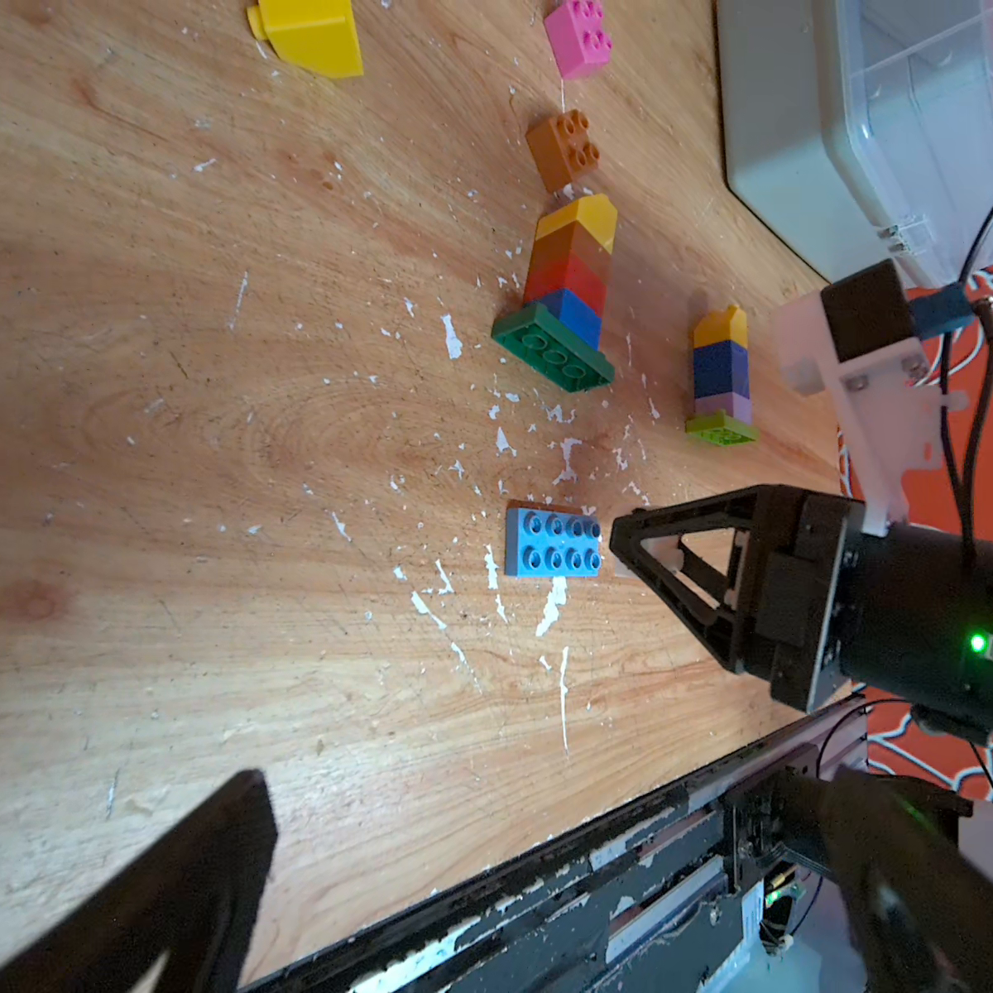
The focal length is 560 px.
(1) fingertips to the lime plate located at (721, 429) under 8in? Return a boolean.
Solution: false
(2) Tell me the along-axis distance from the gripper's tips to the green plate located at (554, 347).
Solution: 0.218m
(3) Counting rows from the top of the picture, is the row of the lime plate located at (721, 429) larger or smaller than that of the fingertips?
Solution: smaller
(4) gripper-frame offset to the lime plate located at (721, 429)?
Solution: 0.134m right, 0.068m down and 0.327m forward
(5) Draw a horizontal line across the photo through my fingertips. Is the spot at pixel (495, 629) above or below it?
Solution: above
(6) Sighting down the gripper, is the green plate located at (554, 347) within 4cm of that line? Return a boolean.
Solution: true
